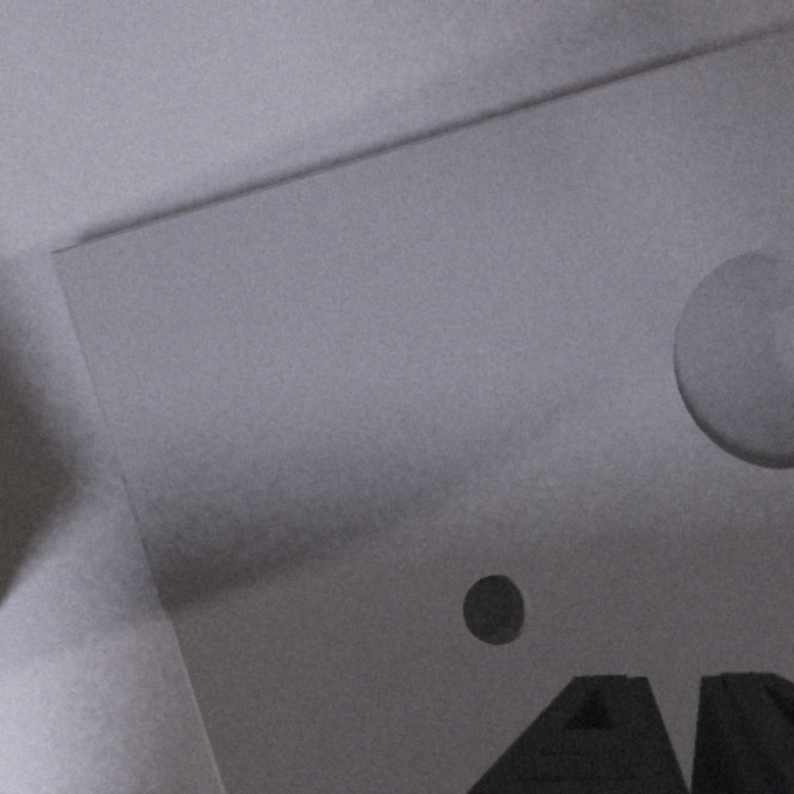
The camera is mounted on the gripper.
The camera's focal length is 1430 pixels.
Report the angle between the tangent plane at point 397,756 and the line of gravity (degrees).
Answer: 90
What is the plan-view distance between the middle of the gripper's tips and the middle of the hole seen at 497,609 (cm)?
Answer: 1.1
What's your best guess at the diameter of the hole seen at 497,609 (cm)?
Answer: 0.8
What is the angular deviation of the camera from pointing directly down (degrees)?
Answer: 9
